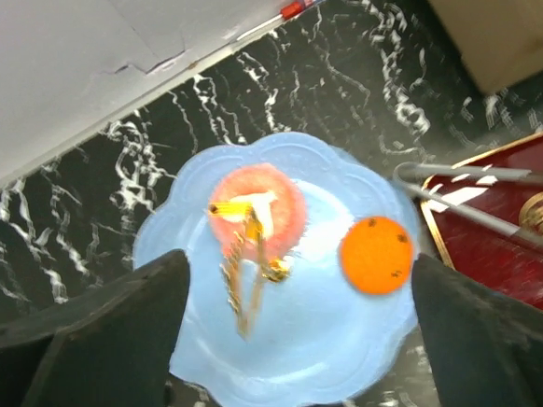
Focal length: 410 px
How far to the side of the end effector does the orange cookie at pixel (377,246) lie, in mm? Right: 42 millimeters.
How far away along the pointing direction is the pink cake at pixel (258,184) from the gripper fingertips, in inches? Approx. 2.4 inches.
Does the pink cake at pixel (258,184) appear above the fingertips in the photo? Yes.
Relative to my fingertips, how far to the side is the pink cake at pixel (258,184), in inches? Left: 0.8 inches.
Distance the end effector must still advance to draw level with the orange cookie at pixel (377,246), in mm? Approx. 47 millimeters.
